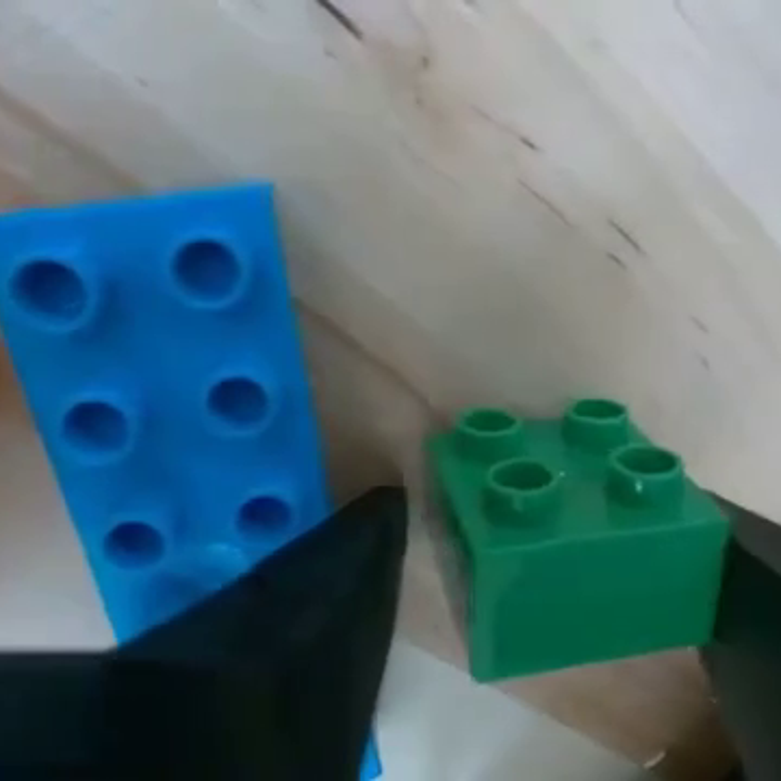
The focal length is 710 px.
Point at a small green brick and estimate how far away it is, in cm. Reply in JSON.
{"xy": [586, 530], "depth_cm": 8.3}
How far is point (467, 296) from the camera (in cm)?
10.0
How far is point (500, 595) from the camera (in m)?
0.081
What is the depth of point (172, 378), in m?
0.081
